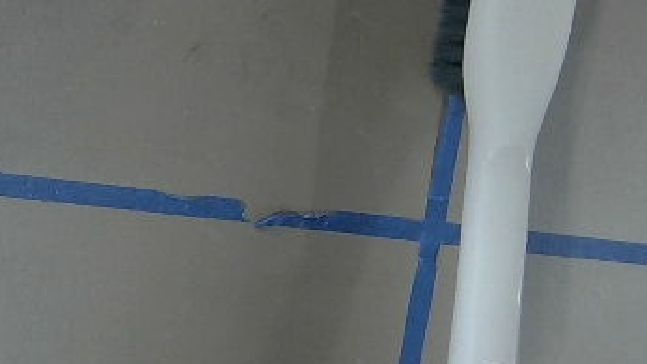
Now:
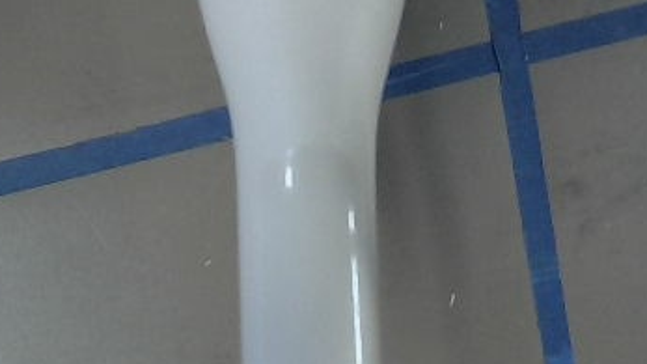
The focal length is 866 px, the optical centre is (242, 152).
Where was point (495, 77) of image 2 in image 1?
out of view
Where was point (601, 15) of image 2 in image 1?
out of view
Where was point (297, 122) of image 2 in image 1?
out of view
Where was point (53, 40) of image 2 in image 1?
out of view
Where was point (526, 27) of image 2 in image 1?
out of view
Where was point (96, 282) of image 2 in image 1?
out of view
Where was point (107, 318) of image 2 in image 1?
out of view
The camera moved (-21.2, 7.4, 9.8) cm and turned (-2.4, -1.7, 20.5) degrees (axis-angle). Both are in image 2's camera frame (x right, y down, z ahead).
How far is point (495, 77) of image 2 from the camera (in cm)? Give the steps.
Same point in image 1: out of view, so can't triangulate
Estimated depth ≈ 26.4 cm
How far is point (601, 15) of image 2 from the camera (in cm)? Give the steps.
Same point in image 1: out of view, so can't triangulate
Estimated depth ≈ 26.4 cm
